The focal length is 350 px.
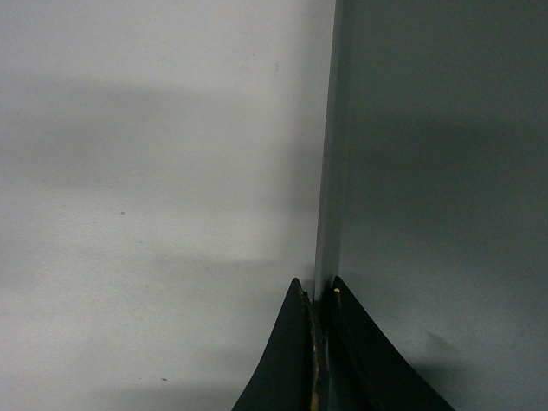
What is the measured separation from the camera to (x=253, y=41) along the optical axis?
124mm

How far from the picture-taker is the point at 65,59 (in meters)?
0.12

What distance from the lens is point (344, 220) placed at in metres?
0.11

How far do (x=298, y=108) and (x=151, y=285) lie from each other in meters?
0.07

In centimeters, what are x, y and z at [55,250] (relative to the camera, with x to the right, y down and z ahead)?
(-6.9, 1.4, 11.1)

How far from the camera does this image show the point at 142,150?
4.60 inches

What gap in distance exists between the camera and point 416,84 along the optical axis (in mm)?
115

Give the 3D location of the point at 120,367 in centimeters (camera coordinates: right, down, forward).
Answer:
(-4.6, 4.9, 10.6)

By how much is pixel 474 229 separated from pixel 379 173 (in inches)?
1.35

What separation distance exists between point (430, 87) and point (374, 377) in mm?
93

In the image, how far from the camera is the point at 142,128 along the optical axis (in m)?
0.12

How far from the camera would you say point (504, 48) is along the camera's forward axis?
4.72 inches

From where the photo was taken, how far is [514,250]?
10.7 centimetres

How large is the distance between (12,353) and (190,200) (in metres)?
0.07

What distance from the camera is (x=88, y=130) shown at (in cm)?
11.8

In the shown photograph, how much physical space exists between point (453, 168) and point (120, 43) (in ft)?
0.39

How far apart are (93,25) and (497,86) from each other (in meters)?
0.14

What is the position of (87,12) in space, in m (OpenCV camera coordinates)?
(-0.064, -0.067, 0.123)
